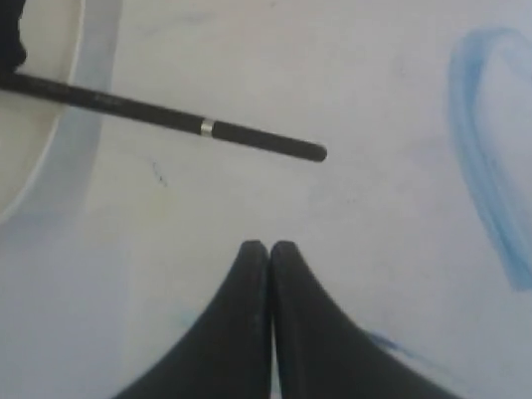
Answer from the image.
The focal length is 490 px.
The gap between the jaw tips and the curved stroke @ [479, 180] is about 7.1 in.
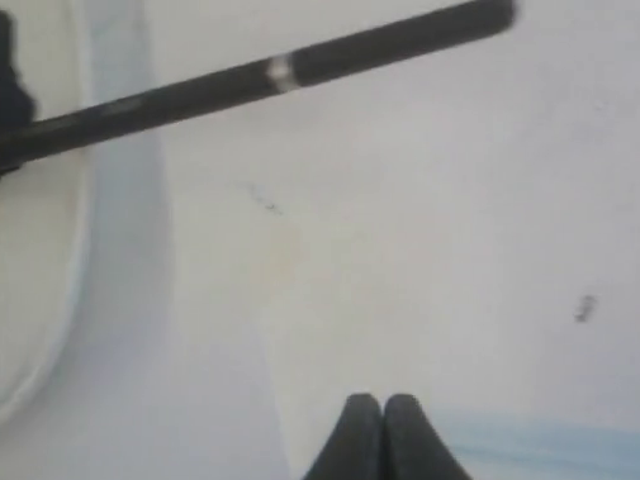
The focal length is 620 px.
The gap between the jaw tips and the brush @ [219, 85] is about 4.1 in.
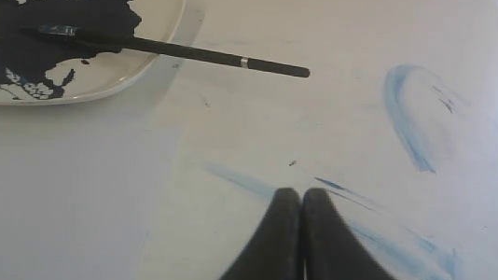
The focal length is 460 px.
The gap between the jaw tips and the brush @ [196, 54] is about 12.1 in.
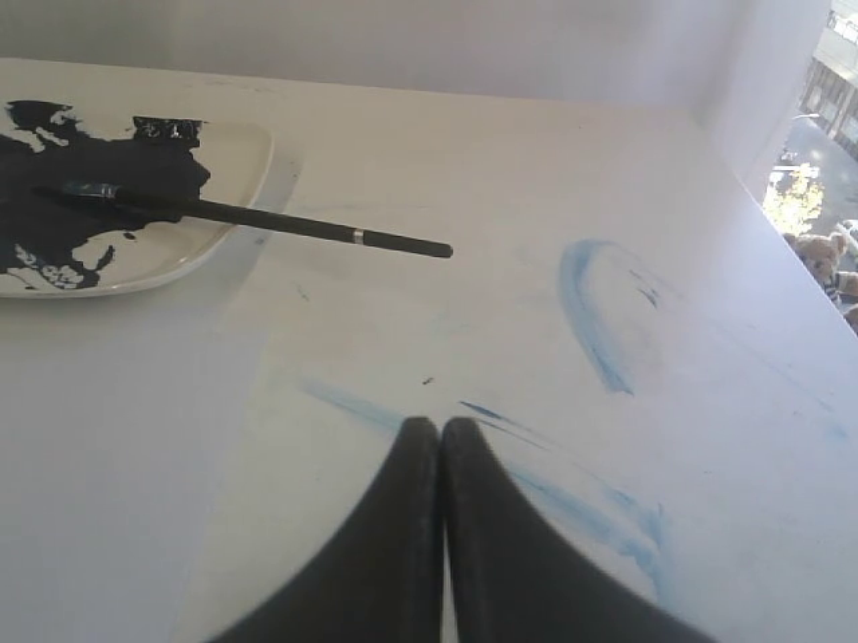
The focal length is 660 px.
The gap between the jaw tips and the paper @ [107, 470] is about 9.0 in.
